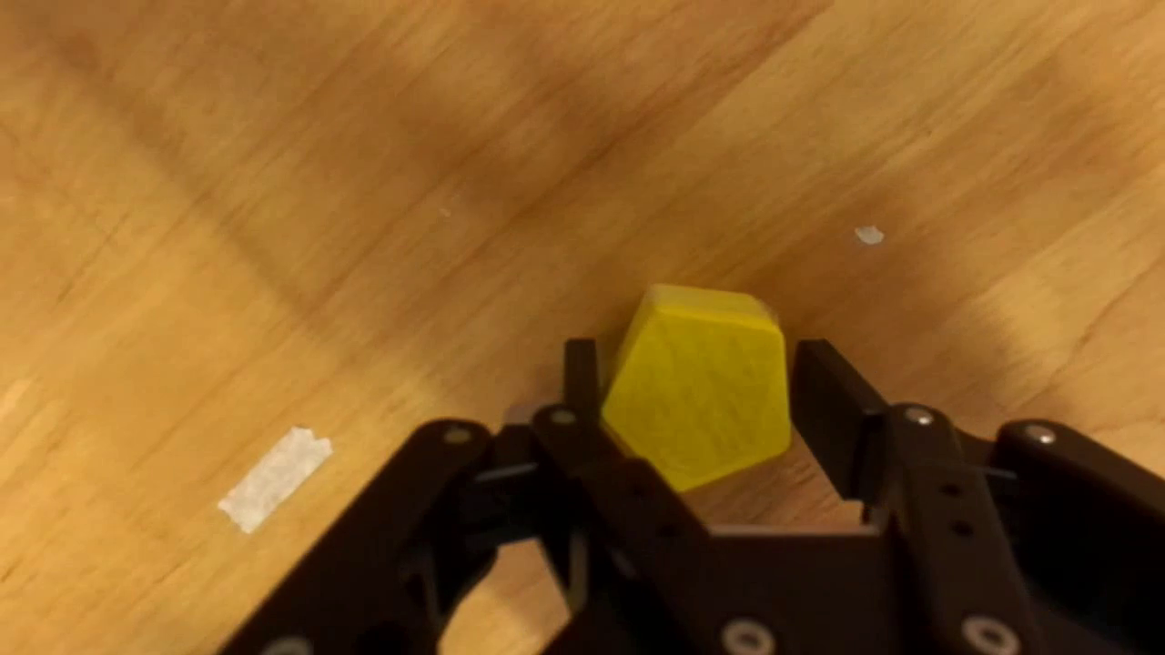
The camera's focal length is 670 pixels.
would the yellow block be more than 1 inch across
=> yes
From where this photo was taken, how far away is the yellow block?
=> about 6 inches
